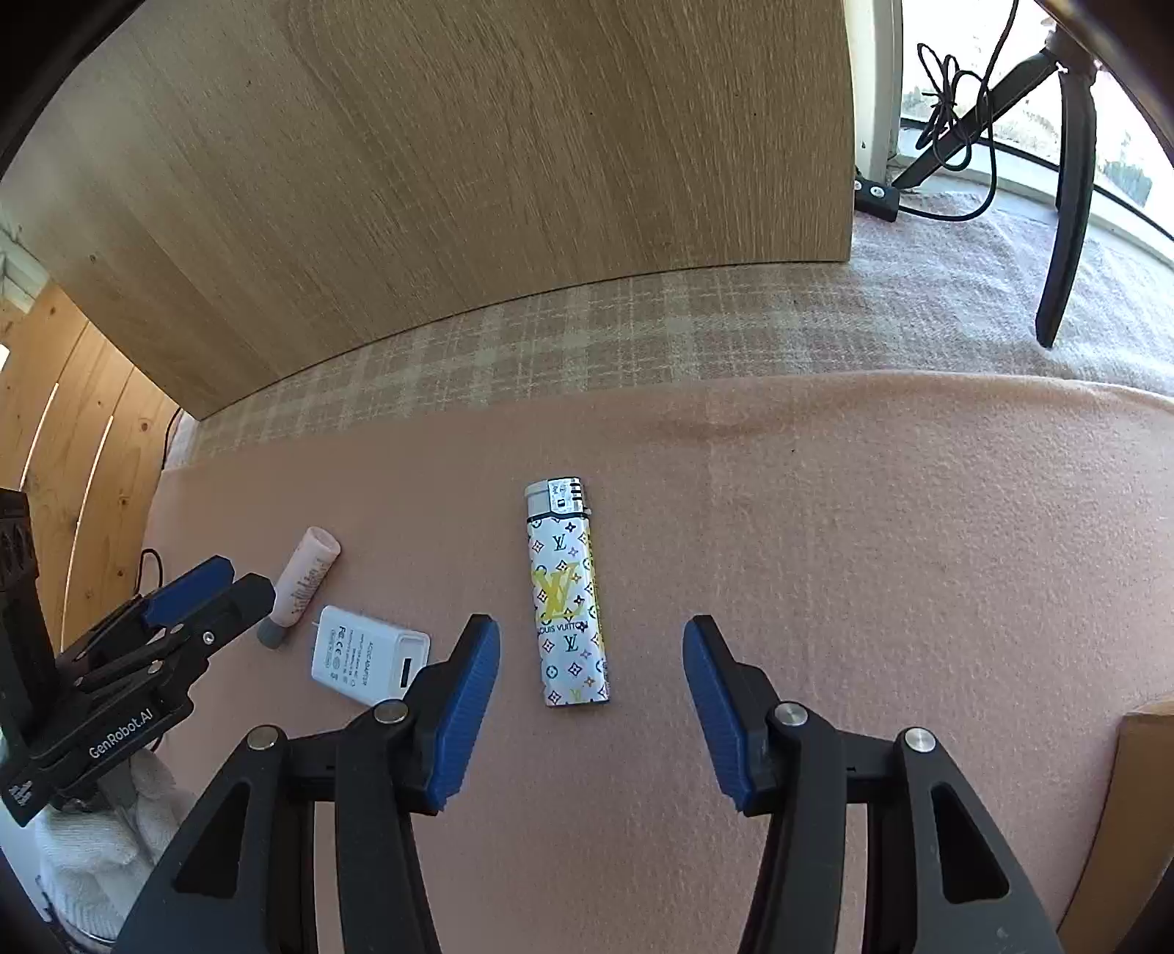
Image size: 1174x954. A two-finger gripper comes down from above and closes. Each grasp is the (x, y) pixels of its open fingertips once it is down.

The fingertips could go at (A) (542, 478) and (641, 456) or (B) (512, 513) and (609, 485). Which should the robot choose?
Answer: B

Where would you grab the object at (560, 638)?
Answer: [[513, 600], [630, 580]]

